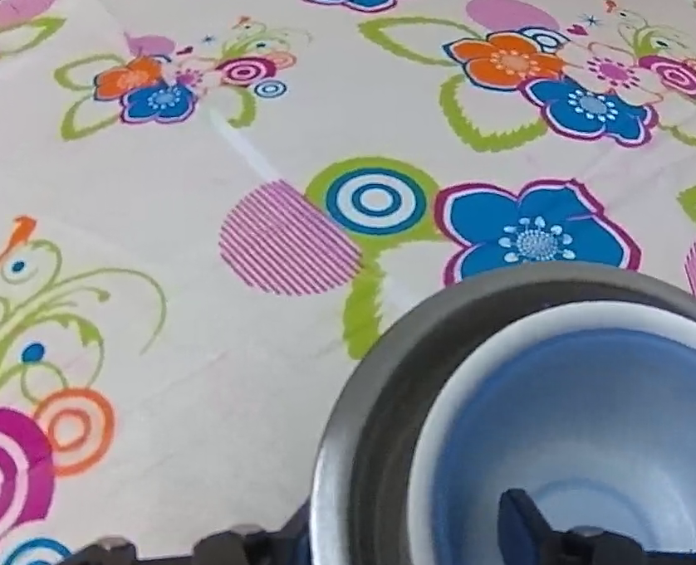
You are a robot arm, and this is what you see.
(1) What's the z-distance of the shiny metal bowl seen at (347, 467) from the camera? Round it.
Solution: 12 centimeters.
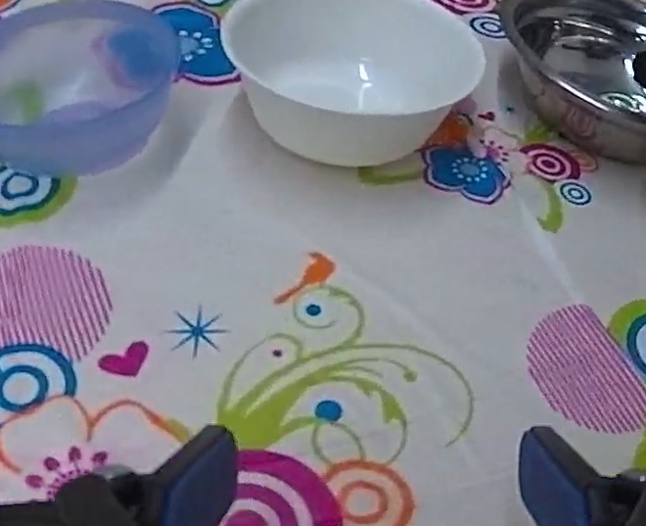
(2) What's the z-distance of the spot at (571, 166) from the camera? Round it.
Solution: 34 centimeters.
